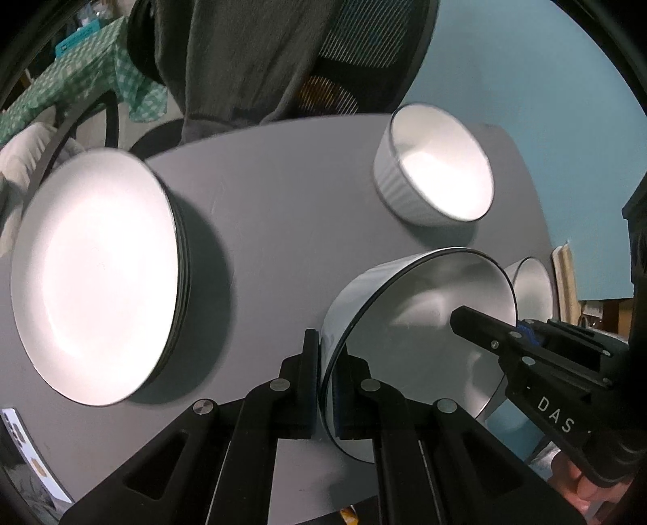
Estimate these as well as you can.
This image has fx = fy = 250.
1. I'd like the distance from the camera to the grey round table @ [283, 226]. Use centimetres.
18.6
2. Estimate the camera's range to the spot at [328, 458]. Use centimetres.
17.9
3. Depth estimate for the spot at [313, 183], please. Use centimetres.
19.5
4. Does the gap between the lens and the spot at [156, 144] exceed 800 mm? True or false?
False.
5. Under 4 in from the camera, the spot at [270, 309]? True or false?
False.
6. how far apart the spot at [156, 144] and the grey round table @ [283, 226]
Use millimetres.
394
